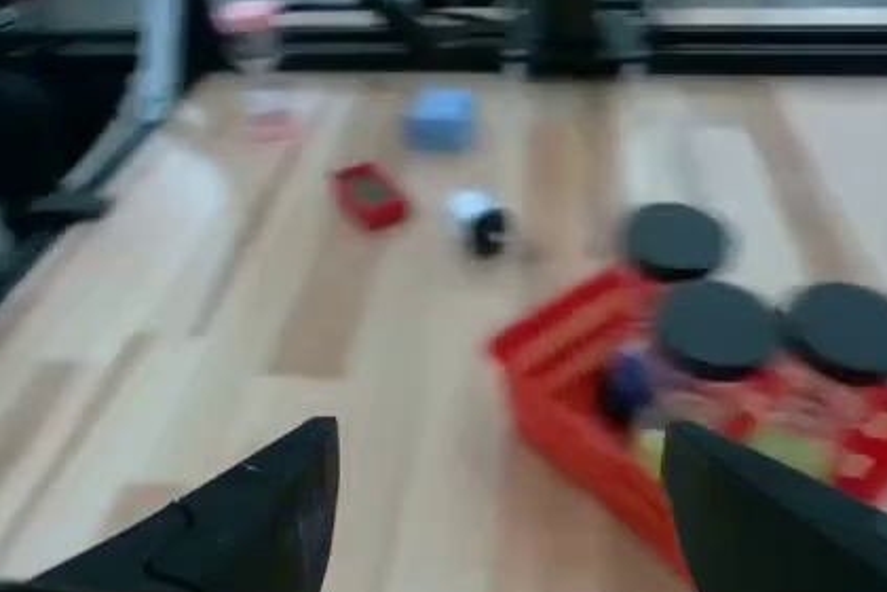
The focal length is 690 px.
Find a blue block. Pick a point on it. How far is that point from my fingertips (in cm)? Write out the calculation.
Where the fingertips would meet: at (503, 446), depth: about 10.9 cm
Blue block: at (440, 119), depth: about 53.0 cm
Forward = object depth - fingertip depth = 53.0 - 10.9 = 42.1 cm
Right of the fingertips: about -0.8 cm
Down from the fingertips: about -18.1 cm
Distance = sqrt(forward^2 + right^2 + down^2) = sqrt(42.1^2 + (-0.8)^2 + (-18.1)^2) = 45.8 cm
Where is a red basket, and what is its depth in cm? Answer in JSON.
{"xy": [552, 349], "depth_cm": 32.7}
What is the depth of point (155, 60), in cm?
61.1
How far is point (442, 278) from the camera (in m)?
0.43
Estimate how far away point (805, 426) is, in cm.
26.2
